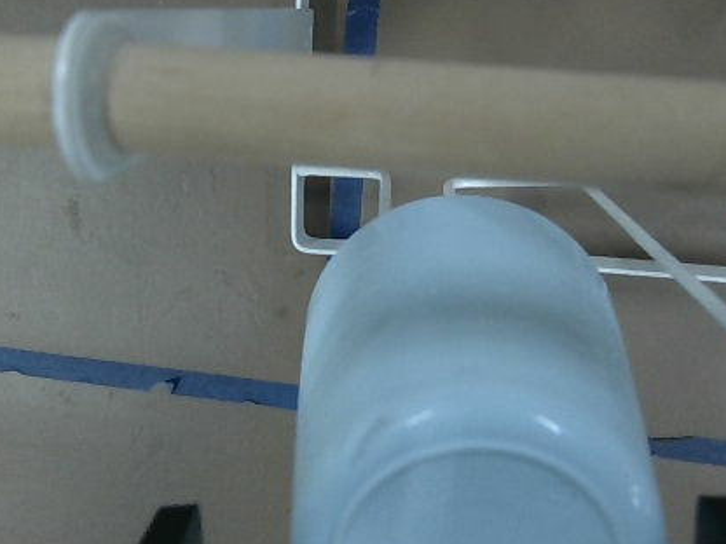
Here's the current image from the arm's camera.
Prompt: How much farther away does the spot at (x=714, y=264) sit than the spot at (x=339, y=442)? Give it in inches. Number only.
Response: 5.6

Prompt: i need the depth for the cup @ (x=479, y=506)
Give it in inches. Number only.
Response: 4.7

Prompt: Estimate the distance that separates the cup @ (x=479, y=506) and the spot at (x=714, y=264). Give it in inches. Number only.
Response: 7.1

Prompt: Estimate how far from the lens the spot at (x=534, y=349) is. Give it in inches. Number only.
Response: 5.1

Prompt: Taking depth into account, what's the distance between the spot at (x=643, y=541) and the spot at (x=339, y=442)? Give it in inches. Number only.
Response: 1.9

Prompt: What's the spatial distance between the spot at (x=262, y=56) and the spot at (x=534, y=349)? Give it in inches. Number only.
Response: 2.6

